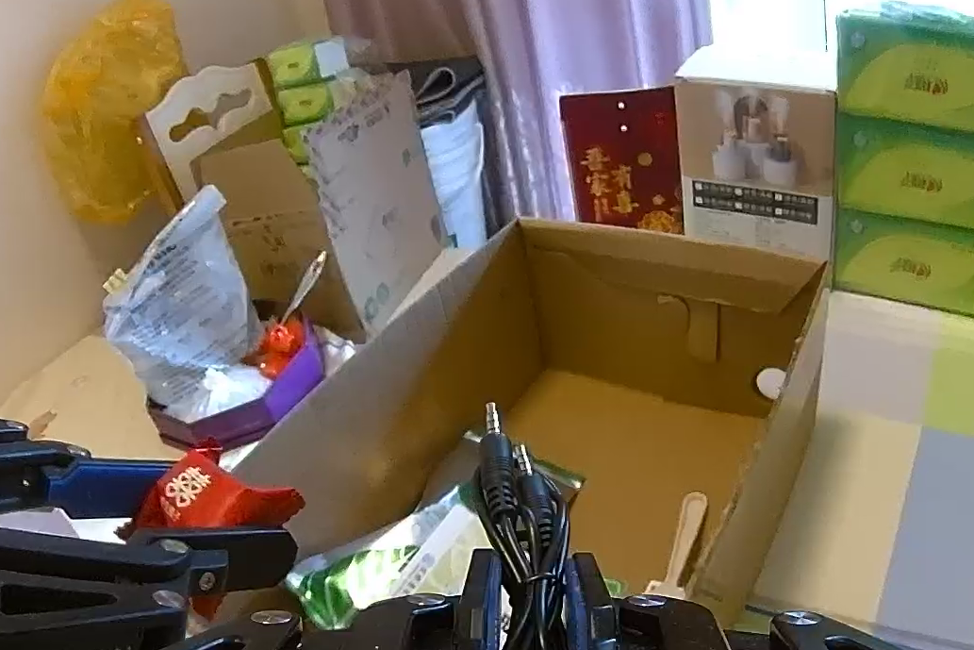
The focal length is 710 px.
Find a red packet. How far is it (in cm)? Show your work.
Pixel: (619, 137)
Endpoints: (571, 168), (679, 159)
Size in the image = √((679 - 571)² + (168 - 159)²) = 108 px
True size ≈ 9.3 cm
Depth = focal length · true size / size in the image = 710 · 9.3 / 108 = 61.1 cm
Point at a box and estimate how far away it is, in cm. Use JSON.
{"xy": [907, 171], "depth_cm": 45.5}
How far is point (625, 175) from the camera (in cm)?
58.0
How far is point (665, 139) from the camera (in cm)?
55.2
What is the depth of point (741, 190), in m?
0.540
